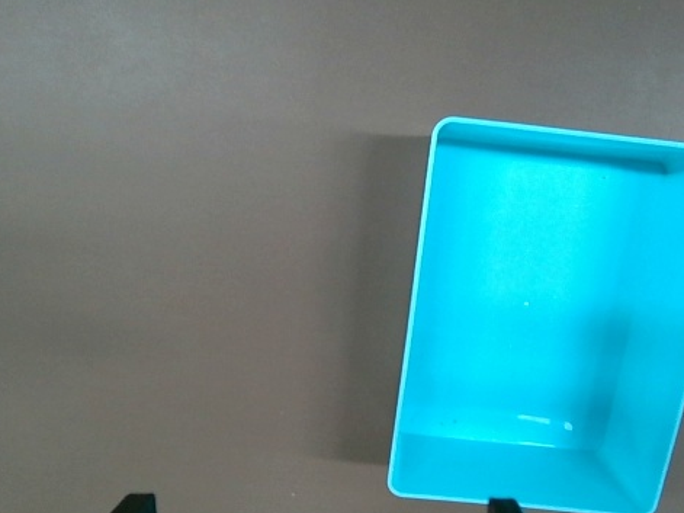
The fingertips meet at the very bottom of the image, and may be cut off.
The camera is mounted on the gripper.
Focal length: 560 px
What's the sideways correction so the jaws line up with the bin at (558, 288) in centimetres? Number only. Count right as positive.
20.3
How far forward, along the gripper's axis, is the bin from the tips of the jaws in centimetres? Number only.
38.9
